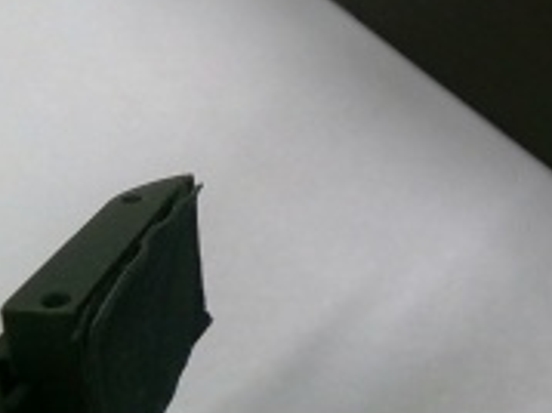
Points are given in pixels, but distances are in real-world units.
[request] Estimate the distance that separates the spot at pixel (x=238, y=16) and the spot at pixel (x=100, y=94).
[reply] About 4.3 centimeters.
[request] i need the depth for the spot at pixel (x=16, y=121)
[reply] About 17.7 centimeters.
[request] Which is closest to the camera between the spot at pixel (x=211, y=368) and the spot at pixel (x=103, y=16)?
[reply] The spot at pixel (x=211, y=368).
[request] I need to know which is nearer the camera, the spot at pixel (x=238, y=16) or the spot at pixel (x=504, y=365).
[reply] The spot at pixel (x=504, y=365).
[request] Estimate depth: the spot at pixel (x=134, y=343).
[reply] About 8.0 centimeters.
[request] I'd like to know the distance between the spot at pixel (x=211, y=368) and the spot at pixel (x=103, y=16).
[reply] About 10.7 centimeters.
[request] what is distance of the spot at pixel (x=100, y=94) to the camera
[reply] About 17.9 centimeters.
